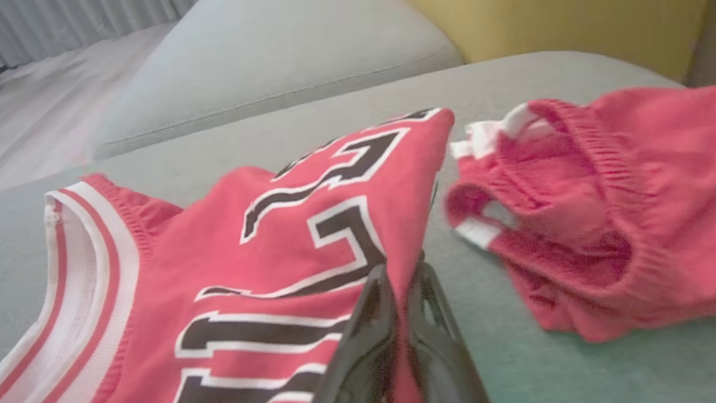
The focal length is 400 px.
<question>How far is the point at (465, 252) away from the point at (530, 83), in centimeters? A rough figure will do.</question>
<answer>about 22 cm</answer>
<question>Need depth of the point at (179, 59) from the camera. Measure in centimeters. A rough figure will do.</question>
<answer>about 71 cm</answer>
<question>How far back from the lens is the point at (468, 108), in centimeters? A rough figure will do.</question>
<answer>about 32 cm</answer>
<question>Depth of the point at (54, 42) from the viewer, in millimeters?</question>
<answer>about 3352 mm</answer>
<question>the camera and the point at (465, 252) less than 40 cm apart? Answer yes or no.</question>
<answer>yes</answer>
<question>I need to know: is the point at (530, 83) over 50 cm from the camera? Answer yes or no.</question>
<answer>no</answer>
